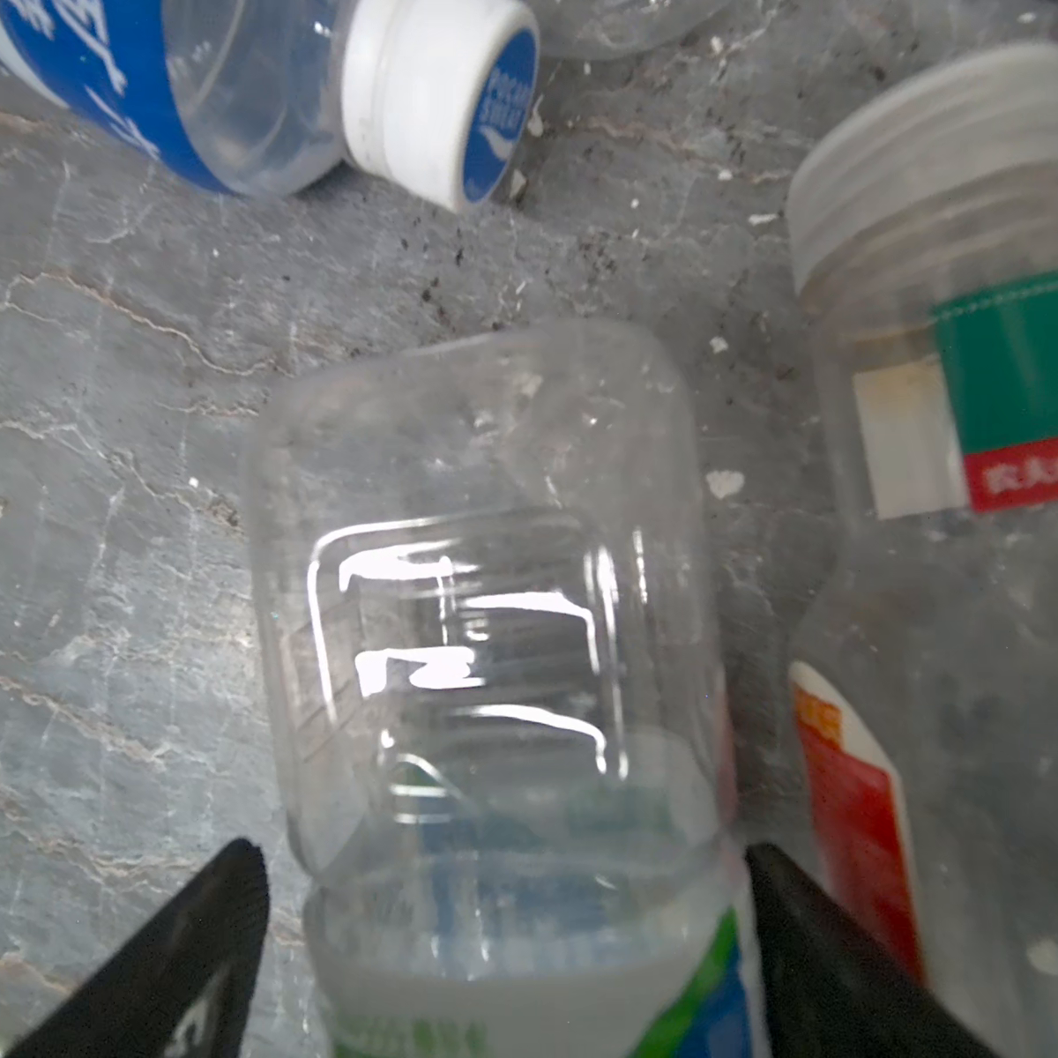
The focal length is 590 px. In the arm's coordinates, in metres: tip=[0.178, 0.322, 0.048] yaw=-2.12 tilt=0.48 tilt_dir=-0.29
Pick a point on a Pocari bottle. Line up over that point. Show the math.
Pocari bottle: pixel (255, 93)
Spot straight below the gripper: (520, 768)
Error right in the picture ≈ -0.035 m
Error up in the picture ≈ 0.112 m
Picture right, in the arm's axes = (cos(yaw), sin(yaw)) = (cos(-2.12), sin(-2.12)) = (-0.522, -0.853)
Picture up, in the arm's axes = (-sin(yaw), cos(yaw)) = (0.853, -0.522)
Move = error right × picture right + error up × picture up = -0.035 × (-0.522, -0.853) + 0.112 × (0.853, -0.522) = (0.114, -0.029) m
Goal = tip + move = (0.178, 0.322) + (0.114, -0.029) = (0.292, 0.293) m
Length of the move = √(0.114² + (-0.029)²) = 0.118 m
Lined up before moving (within 0.02 m)? 0.118 ≥ 0.02, so no
